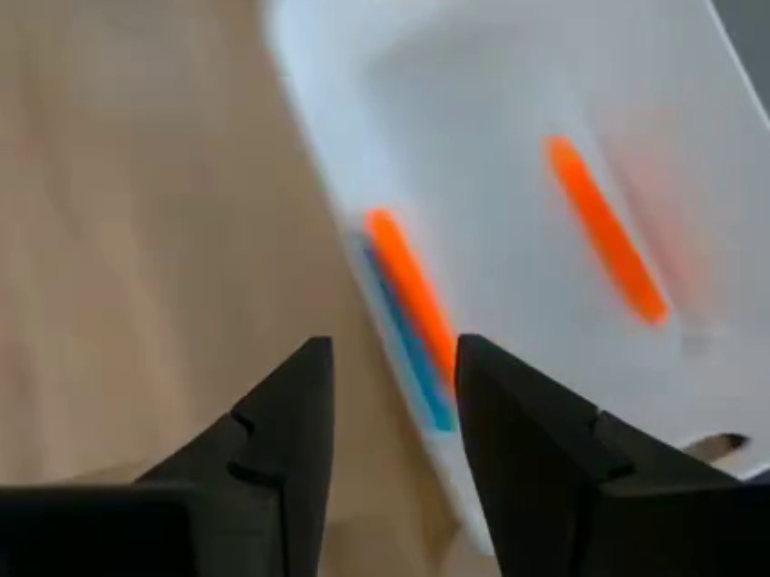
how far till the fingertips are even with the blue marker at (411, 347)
around 11.3 centimeters
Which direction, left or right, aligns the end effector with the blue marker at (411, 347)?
right
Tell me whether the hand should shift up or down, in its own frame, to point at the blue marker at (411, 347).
down
